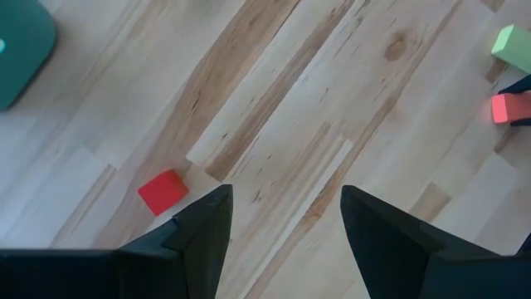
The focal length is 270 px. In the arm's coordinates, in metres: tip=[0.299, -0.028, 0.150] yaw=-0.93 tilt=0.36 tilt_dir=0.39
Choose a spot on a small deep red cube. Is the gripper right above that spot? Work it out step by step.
Small deep red cube: at (164, 190)
Going straight down, the gripper lands at: (263, 171)
Error right in the image: about -0.087 m
Error up in the image: about -0.013 m
Image right, in the arm's axes = (cos(yaw), sin(yaw)) = (cos(-0.93), sin(-0.93)) = (0.598, -0.802)
Image up, in the arm's axes = (-sin(yaw), cos(yaw)) = (0.802, 0.598)
Move = error right * image right + error up * image up = -0.087 * (0.598, -0.802) + (-0.013) * (0.802, 0.598) = (-0.062, 0.062) m
Target = tip + move = (0.299, -0.028) + (-0.062, 0.062) = (0.237, 0.034) m
Length of the move = sqrt((-0.062)^2 + 0.062^2) = 0.088 m
Lined up (within 0.02 m)? 0.088 >= 0.02, so no
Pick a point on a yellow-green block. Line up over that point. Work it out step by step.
Yellow-green block: at (511, 50)
Going straight down, the gripper lands at: (263, 171)
Error right in the image: about 0.260 m
Error up in the image: about 0.124 m
Image right, in the arm's axes = (cos(yaw), sin(yaw)) = (cos(-0.93), sin(-0.93)) = (0.598, -0.802)
Image up, in the arm's axes = (-sin(yaw), cos(yaw)) = (0.802, 0.598)
Move = error right * image right + error up * image up = 0.260 * (0.598, -0.802) + 0.124 * (0.802, 0.598) = (0.255, -0.134) m
Target = tip + move = (0.299, -0.028) + (0.255, -0.134) = (0.554, -0.162) m
Length of the move = sqrt(0.255^2 + (-0.134)^2) = 0.288 m
Lined up before moving (within 0.02 m)? 0.288 >= 0.02, so no
